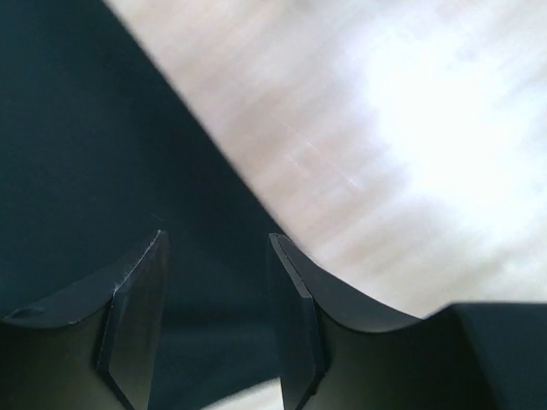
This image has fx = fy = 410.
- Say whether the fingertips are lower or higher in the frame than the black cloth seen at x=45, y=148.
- Lower
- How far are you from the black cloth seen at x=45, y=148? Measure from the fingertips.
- Approximately 13.8 cm
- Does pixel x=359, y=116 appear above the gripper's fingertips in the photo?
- Yes
